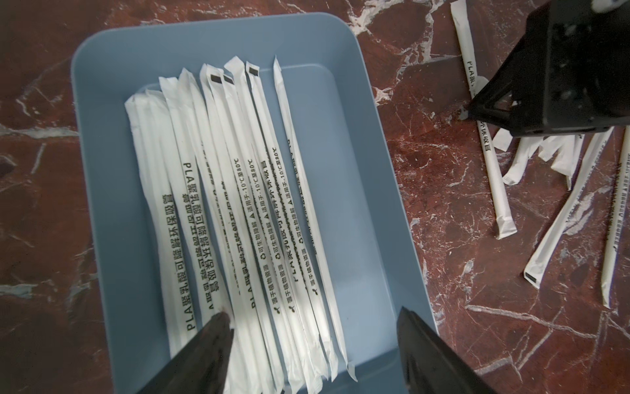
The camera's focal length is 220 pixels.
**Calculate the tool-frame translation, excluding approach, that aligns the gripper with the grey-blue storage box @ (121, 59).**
The alignment correction needed for the grey-blue storage box @ (121, 59) in the gripper frame is 5.1 inches to the left and 3.8 inches up.

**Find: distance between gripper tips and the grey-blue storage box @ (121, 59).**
From the fingertips, the distance to the grey-blue storage box comes to 7.7 inches.

